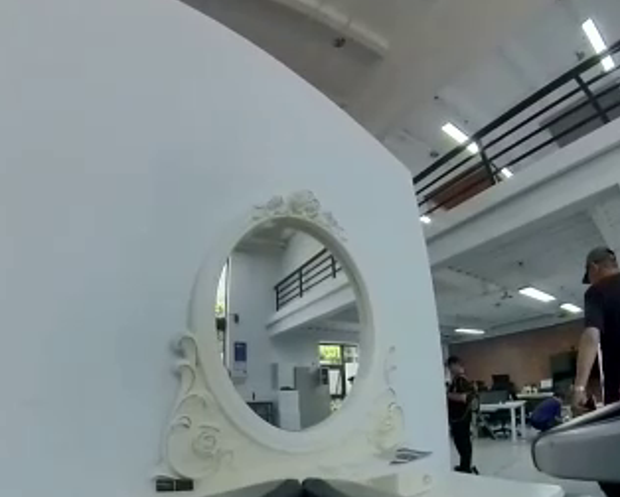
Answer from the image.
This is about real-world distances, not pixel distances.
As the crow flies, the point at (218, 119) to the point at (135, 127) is 252 mm.
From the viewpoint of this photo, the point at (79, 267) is 553 mm away.
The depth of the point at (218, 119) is 918 mm.
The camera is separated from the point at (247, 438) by 538 mm.
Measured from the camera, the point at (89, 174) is 649 mm away.
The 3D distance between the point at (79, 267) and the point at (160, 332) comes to 231 mm.
